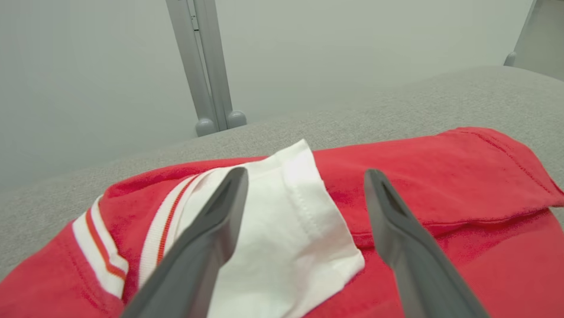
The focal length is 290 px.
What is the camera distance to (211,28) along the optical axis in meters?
0.530

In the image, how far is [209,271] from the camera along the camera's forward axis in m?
0.073

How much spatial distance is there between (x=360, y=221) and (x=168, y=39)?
48.6 cm

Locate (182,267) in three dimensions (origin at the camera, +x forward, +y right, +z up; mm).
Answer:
(68, -23, -26)

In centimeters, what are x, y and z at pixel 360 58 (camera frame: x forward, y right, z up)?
(68.3, 18.8, 24.2)

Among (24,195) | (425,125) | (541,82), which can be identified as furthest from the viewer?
(541,82)

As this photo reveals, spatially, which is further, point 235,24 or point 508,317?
point 235,24

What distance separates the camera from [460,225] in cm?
17.2

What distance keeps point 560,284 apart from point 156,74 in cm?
58.7

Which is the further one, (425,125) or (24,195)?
(425,125)

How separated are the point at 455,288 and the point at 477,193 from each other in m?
0.163

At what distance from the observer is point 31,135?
1.656ft

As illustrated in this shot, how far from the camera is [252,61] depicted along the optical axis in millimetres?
589

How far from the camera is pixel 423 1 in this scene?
666 millimetres

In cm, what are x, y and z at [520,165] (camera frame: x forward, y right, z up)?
(20.7, 18.2, -0.5)

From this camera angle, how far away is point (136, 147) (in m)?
0.589

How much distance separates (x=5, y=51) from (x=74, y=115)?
13.1cm

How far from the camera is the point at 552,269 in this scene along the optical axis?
0.482 feet

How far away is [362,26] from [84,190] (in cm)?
61.7

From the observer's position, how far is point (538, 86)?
43.0 cm

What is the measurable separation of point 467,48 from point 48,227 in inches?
39.32

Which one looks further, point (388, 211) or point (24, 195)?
point (24, 195)

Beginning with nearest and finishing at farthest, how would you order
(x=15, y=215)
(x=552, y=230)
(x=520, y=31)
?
(x=552, y=230) → (x=15, y=215) → (x=520, y=31)
